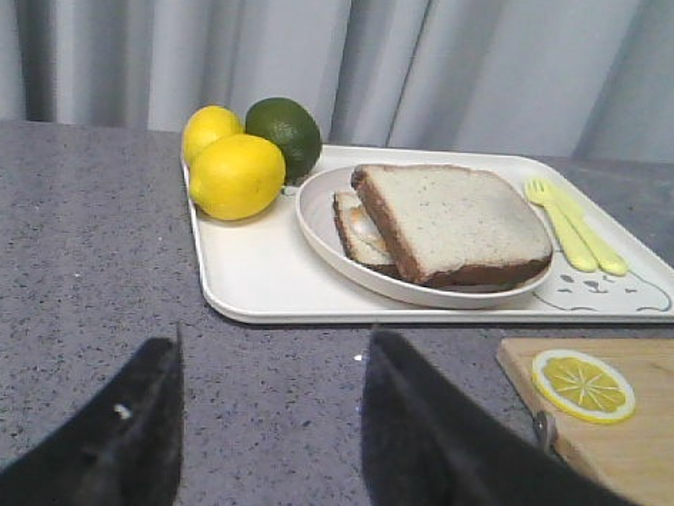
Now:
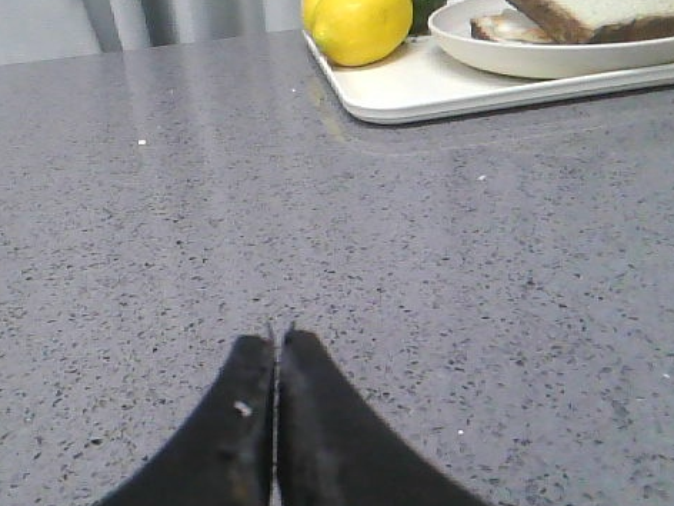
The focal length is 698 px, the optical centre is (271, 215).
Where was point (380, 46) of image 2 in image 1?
[250, 208]
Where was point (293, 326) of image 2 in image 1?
out of view
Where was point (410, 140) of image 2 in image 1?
[255, 352]
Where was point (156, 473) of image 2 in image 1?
on the gripper
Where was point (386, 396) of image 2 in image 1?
out of view
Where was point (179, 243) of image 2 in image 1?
hidden
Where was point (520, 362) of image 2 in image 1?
out of view
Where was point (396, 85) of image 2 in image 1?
[256, 258]
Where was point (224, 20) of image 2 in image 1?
[107, 101]
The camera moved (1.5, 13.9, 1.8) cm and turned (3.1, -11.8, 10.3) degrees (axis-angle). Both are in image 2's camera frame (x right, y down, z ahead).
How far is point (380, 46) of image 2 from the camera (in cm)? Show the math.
In image 1: (250, 208)
Lens distortion: small
Corrected for the turn = (250, 208) rotated by (-3.1, 11.8, -10.3) degrees = (397, 237)
Parallax in y = 237 - 46 = 191 px
Pixels from centre = 237 - 215 = 22 px
Depth = (focal length × move down - pixels from centre × move ahead) / parallax = (698 × 13.9 - 22 × 1.8) / 191 = (9702.2 - 39.6) / 191 = 9662.6 / 191 = 50.6 cm
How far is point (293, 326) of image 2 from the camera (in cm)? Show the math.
In image 1: out of view, so can't triangulate
Estimated depth ≈ 24.7 cm
